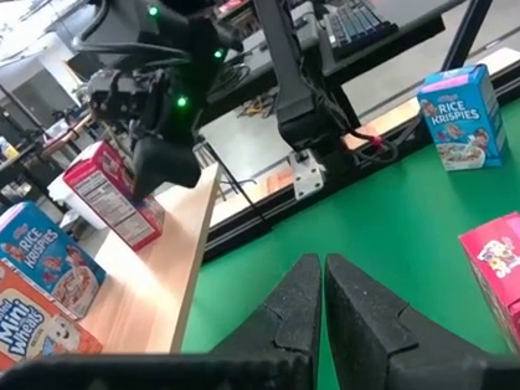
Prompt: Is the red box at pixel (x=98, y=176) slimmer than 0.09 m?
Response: yes

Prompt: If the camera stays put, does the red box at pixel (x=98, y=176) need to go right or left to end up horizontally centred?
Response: right

